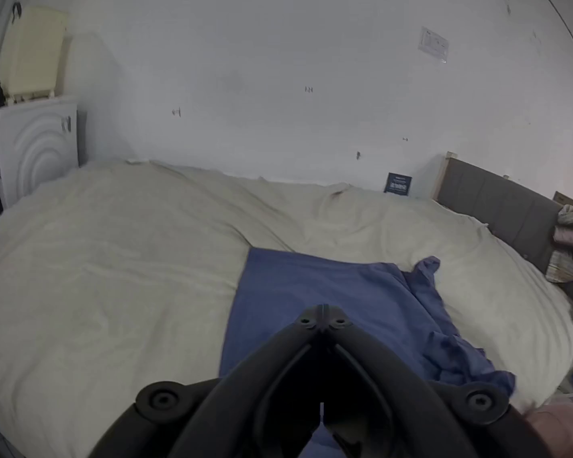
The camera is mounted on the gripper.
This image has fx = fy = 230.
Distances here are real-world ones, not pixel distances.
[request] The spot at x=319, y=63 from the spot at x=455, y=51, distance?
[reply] 93.2 centimetres
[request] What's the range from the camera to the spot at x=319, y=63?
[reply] 91.6 centimetres
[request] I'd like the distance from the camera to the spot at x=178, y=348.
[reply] 28.7 centimetres
